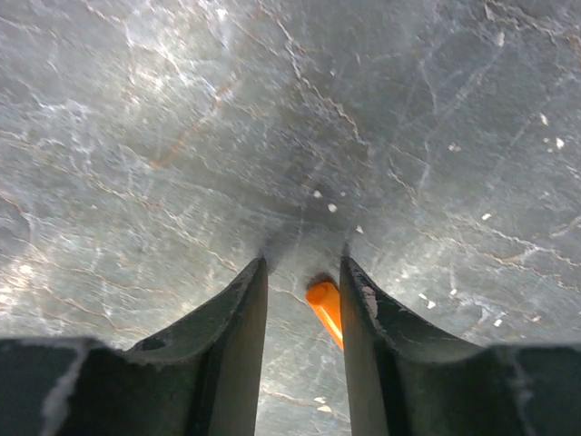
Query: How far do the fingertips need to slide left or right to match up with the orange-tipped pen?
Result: right: 0.009 m
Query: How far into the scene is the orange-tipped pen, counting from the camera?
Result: around 0.155 m
